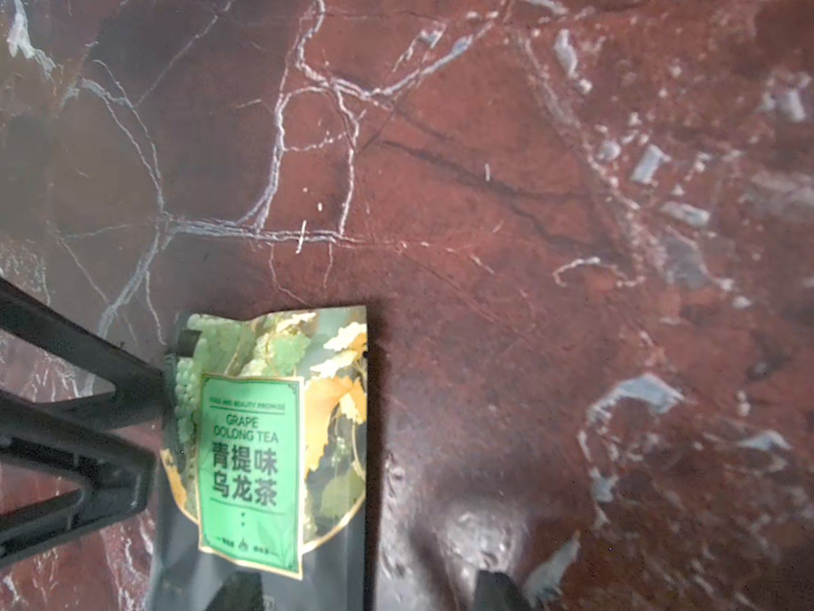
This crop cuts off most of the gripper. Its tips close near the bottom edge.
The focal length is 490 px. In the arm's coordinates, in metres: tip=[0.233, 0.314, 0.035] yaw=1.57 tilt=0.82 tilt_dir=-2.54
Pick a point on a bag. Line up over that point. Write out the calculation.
Bag: pixel (261, 499)
Going straight down, the gripper lands at: (421, 563)
Offset right in the picture ~ -0.046 m
Offset up in the picture ~ 0.010 m
Picture right, in the arm's axes = (cos(yaw), sin(yaw)) = (cos(1.57), sin(1.57)) = (0.001, 1.000)
Picture up, in the arm's axes = (-sin(yaw), cos(yaw)) = (-1.000, 0.001)
Move = offset right * picture right + offset up * picture up = -0.046 * (0.001, 1.000) + 0.010 * (-1.000, 0.001) = (-0.010, -0.046) m
Goal = tip + move = (0.233, 0.314) + (-0.010, -0.046) = (0.223, 0.268) m
Distance to move = sqrt((-0.010)**2 + (-0.046)**2) = 0.047 m
Already lined up (within 0.02 m)? 0.047 >= 0.02, so no
